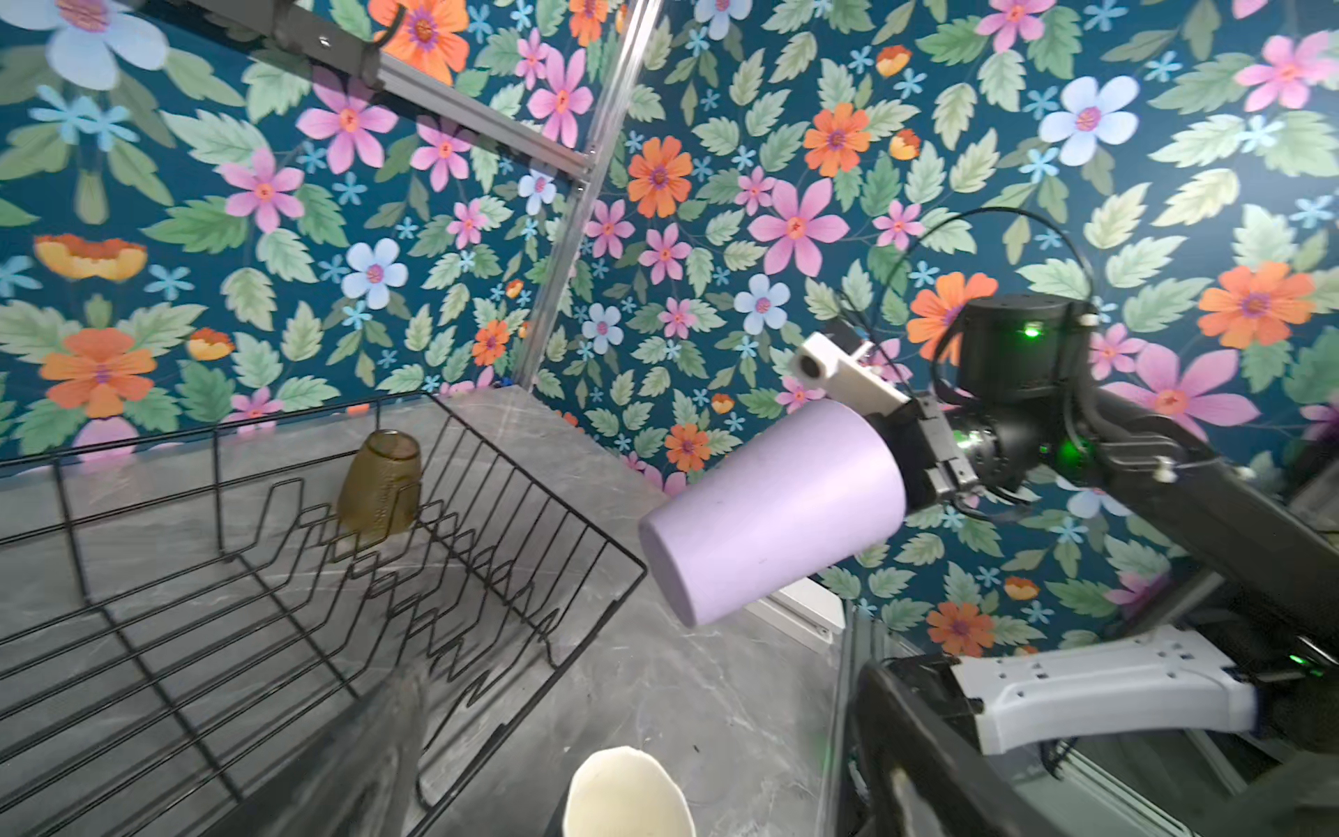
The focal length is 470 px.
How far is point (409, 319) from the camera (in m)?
0.69
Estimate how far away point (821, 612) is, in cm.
64.3
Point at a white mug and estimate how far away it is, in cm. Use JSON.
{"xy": [625, 797], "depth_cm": 30.1}
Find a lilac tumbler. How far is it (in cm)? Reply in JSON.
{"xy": [802, 498], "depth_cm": 23.4}
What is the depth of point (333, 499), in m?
0.51
